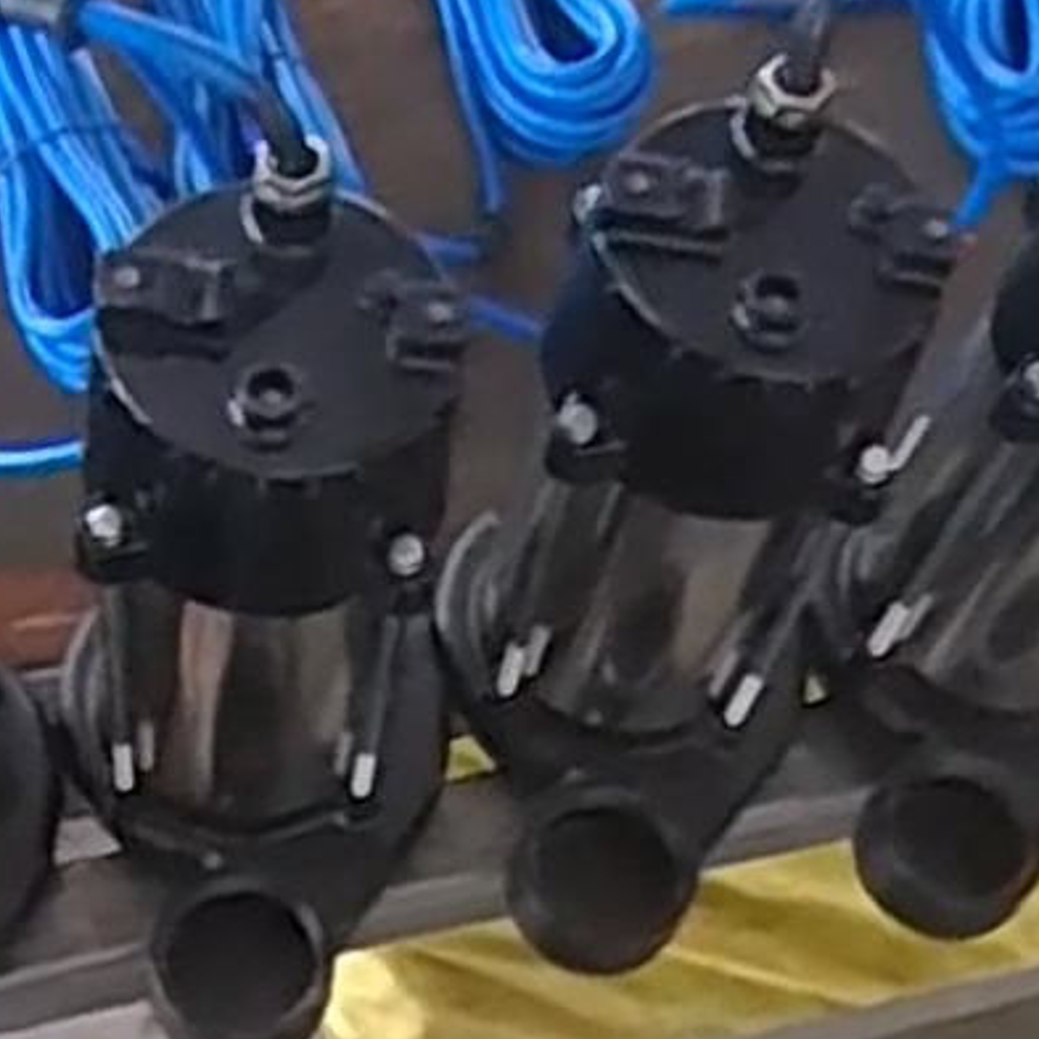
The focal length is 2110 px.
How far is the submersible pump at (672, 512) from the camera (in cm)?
59.4
